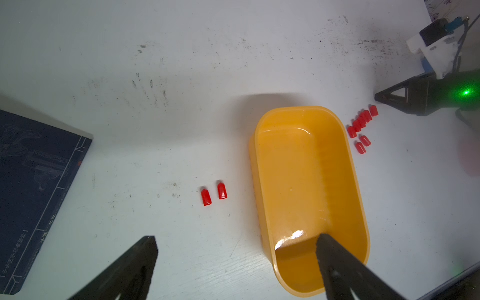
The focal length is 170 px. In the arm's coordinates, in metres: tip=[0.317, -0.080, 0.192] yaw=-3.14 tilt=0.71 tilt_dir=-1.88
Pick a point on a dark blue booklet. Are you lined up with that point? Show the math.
Dark blue booklet: at (42, 152)
Going straight down, the gripper lands at: (208, 206)
Error right in the picture ≈ -0.216 m
Error up in the picture ≈ 0.070 m
Picture right, in the arm's axes = (cos(yaw), sin(yaw)) = (cos(-3.14), sin(-3.14)) = (-1.000, -0.002)
Picture up, in the arm's axes = (-sin(yaw), cos(yaw)) = (0.002, -1.000)
Move = error right × picture right + error up × picture up = -0.216 × (-1.000, -0.002) + 0.070 × (0.002, -1.000) = (0.216, -0.070) m
Target = tip + move = (0.317, -0.080) + (0.216, -0.070) = (0.533, -0.150) m
Length of the move = √(0.216² + (-0.070)²) = 0.227 m
Lined up (within 0.02 m)? 0.227 ≥ 0.02, so no
